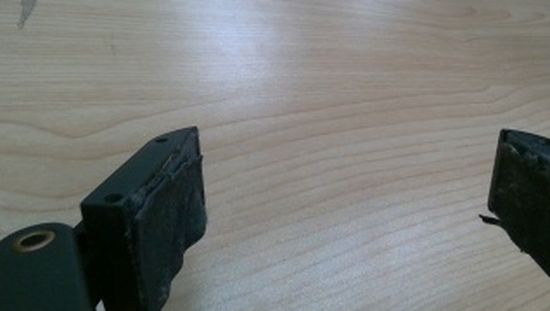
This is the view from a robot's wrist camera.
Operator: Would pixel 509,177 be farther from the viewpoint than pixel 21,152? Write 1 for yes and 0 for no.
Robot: 0
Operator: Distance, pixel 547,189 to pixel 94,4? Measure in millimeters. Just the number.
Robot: 202
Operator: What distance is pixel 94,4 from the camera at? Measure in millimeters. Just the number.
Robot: 189
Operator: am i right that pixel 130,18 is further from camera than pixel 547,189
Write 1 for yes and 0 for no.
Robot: 1
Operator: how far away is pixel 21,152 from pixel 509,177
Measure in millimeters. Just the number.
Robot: 146
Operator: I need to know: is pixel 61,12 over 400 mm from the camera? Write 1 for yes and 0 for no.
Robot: 0
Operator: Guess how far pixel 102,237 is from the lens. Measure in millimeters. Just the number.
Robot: 67
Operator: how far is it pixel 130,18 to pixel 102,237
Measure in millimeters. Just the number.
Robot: 152
